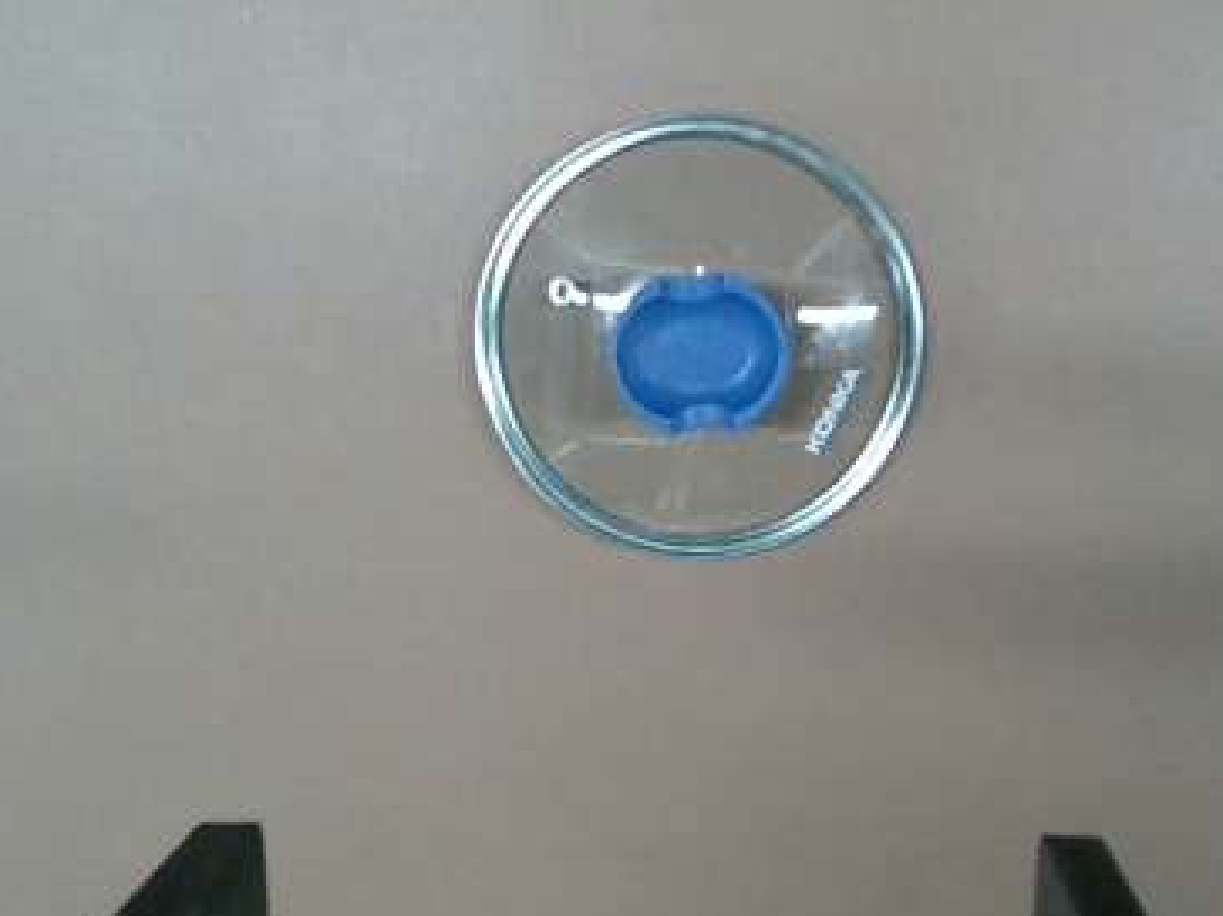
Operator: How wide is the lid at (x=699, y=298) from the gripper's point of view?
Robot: 7 inches
